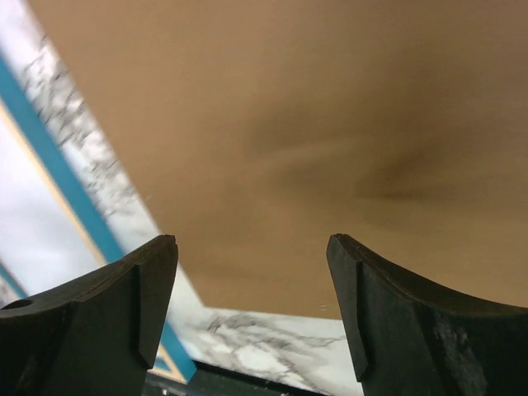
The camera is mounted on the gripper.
What distance along the pointing axis separates the jaws from the blue strip at (31, 127), in m?
Roughly 0.133 m.
Tell me whether the blue strip at (31, 127) is left or right of the end effector.
Left.
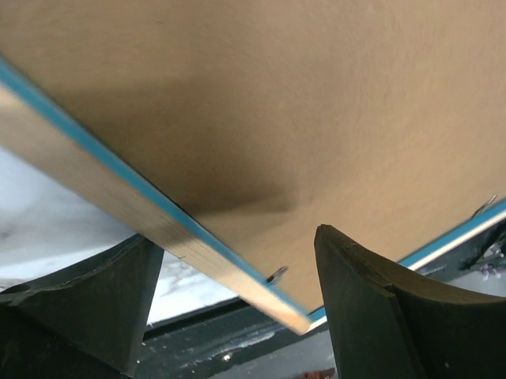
Tell me whether the blue strip at (20, 86) is left or right of the end effector.
Left.
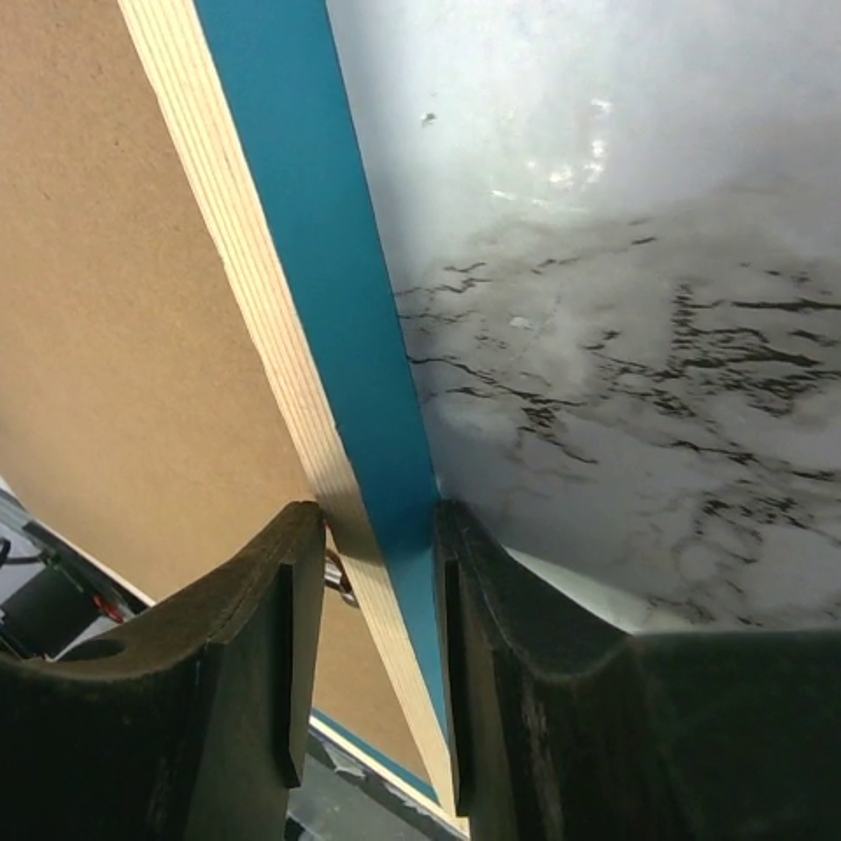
Tell me whether the blue strip at (272, 48) is left or right of the end effector.
Left.
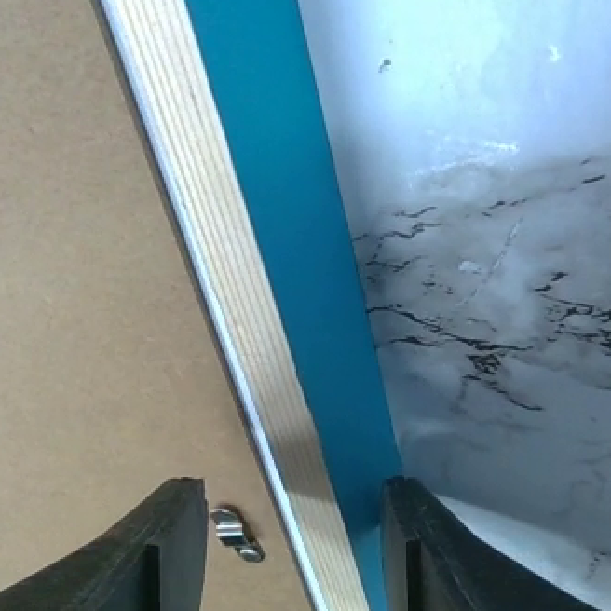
Tell me whether the metal clip is left or right of the end effector.
Left.
